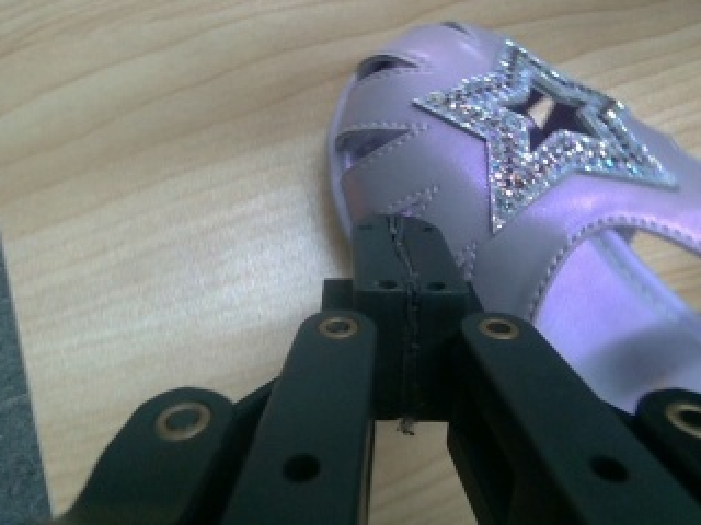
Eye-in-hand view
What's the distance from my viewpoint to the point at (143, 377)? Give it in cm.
about 11.4 centimetres

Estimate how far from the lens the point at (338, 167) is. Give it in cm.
about 12.9 centimetres

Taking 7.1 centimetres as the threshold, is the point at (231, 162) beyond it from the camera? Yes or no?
yes

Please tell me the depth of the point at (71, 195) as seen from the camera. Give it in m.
about 0.124 metres

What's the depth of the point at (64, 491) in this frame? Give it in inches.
about 4.1 inches

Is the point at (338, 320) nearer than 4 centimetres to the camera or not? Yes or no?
no

